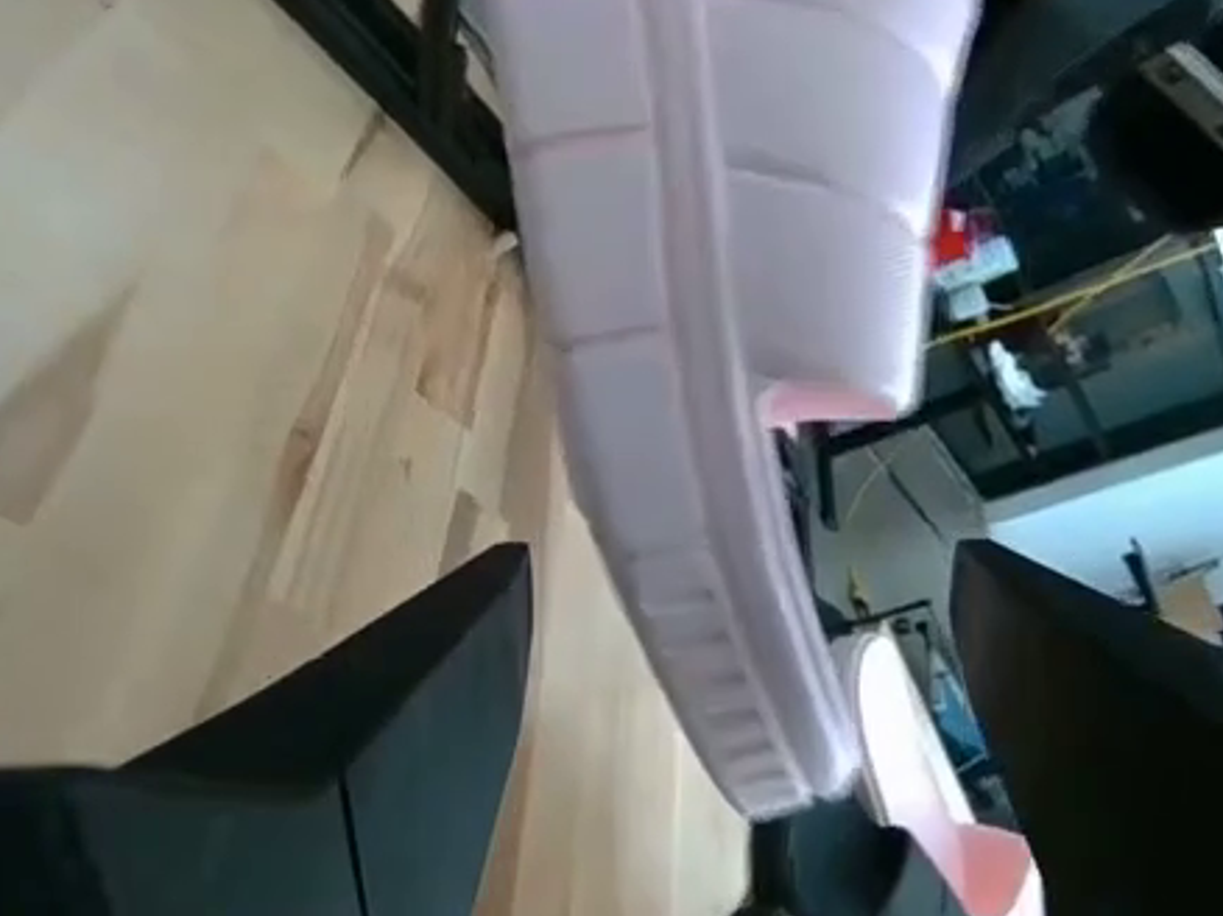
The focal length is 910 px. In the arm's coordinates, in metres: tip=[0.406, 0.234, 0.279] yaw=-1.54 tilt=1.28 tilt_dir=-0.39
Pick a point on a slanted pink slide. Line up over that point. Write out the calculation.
Slanted pink slide: pixel (735, 48)
Where the gripper would land: (678, 604)
Error right in the image ≈ -0.033 m, after correcting for the viewing angle (in raw pixels, the point is right of the landing spot)
Error up in the image ≈ 0.052 m
Image right, in the arm's axes = (cos(yaw), sin(yaw)) = (cos(-1.54), sin(-1.54)) = (0.031, -1.000)
Image up, in the arm's axes = (-sin(yaw), cos(yaw)) = (1.000, 0.031)
Move = error right × image right + error up × image up = -0.033 × (0.031, -1.000) + 0.052 × (1.000, 0.031) = (0.051, 0.035) m
New position = tip + move = (0.406, 0.234) + (0.051, 0.035) = (0.457, 0.269) m
Length of the move = √(0.051² + 0.035²) = 0.062 m
Lined up before the move (within 0.02 m)? 0.062 ≥ 0.02, so no
